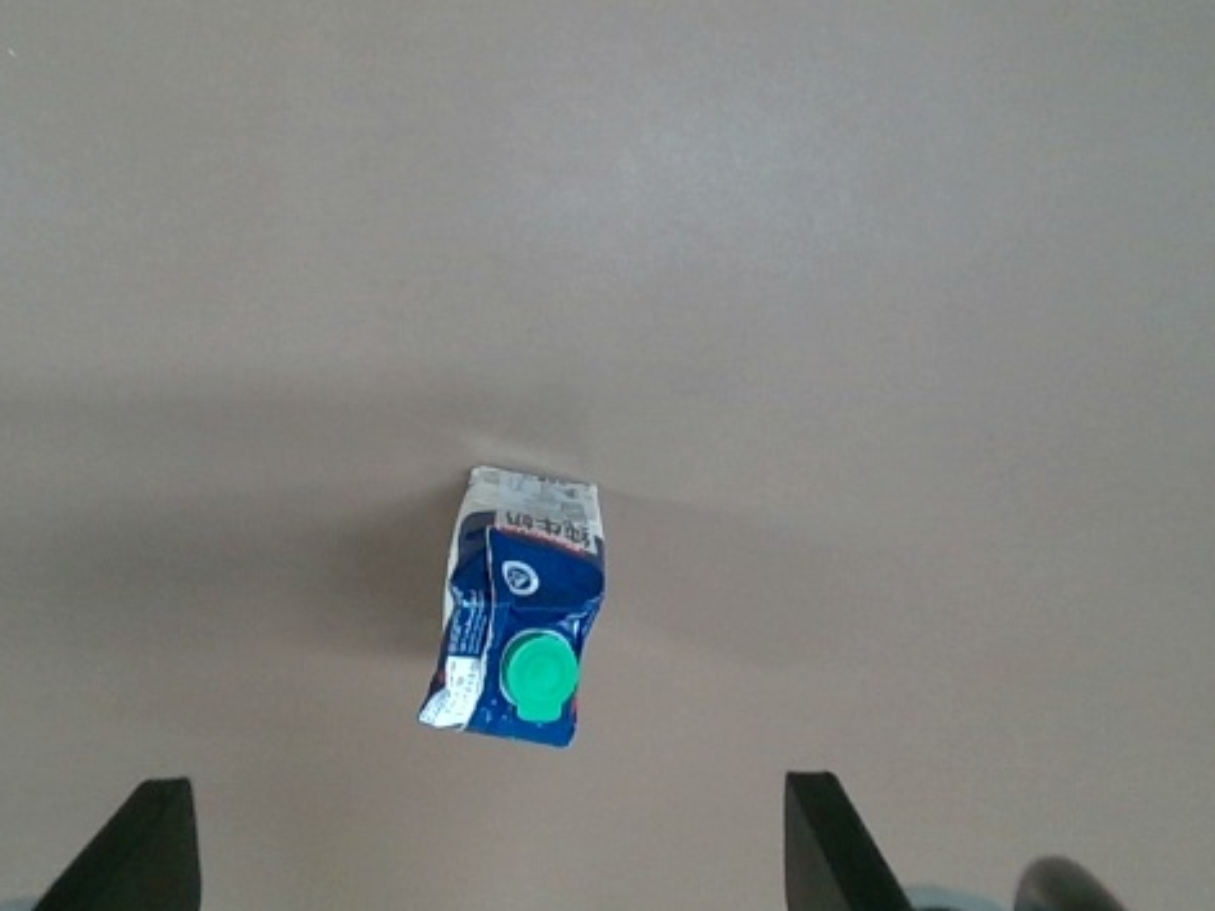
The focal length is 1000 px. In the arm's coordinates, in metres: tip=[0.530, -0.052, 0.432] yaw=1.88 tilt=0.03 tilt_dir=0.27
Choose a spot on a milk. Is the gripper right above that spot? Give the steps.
Milk: at (518, 636)
Going straight down, the gripper lands at: (532, 419)
Offset right in the image ≈ -0.003 m
Offset up in the image ≈ -0.063 m
Image right, in the arm's axes = (cos(yaw), sin(yaw)) = (cos(1.88), sin(1.88)) = (-0.304, 0.953)
Image up, in the arm's axes = (-sin(yaw), cos(yaw)) = (-0.953, -0.304)
Move = offset right × image right + offset up × image up = -0.003 × (-0.304, 0.953) + (-0.063) × (-0.953, -0.304) = (0.061, 0.016) m
Goal = tip + move = (0.530, -0.052) + (0.061, 0.016) = (0.591, -0.036) m
Length of the move = √(0.061² + 0.016²) = 0.063 m
Lined up (within 0.02 m)? 0.063 ≥ 0.02, so no
